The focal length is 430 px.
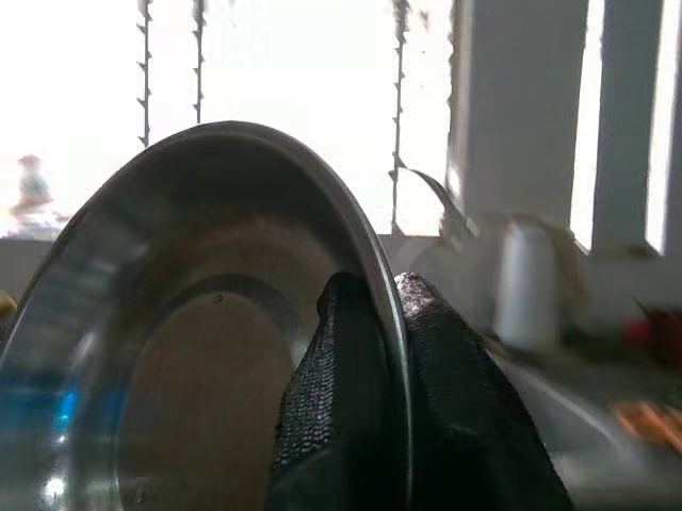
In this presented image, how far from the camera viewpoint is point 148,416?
0.159 metres

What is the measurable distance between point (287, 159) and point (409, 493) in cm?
7.3

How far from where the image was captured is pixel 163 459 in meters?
0.149

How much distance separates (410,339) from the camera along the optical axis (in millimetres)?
73

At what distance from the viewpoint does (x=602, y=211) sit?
0.980m

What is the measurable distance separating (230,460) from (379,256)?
0.303 ft

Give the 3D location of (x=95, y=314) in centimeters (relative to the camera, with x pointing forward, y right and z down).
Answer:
(16.9, -9.6, 2.5)

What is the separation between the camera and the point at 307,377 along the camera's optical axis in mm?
66

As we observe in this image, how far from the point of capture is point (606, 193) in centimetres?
97.6

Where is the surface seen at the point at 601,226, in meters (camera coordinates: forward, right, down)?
(0.984, 0.589, -0.057)

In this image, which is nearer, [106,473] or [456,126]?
[106,473]

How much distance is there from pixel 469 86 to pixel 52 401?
3.136ft

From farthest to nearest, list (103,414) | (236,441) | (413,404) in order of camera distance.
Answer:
(103,414), (236,441), (413,404)

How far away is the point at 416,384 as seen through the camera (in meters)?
0.066

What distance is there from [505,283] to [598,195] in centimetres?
32.5

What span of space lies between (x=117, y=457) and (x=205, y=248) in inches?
3.27

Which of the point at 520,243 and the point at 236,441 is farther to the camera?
the point at 520,243

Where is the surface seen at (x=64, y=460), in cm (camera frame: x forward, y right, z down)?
(15.8, -10.1, 7.6)

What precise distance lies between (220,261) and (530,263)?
0.779 meters

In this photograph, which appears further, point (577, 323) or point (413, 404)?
point (577, 323)

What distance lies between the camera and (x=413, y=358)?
69mm

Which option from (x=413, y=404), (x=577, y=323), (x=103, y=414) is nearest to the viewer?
(x=413, y=404)

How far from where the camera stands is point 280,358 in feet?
0.437
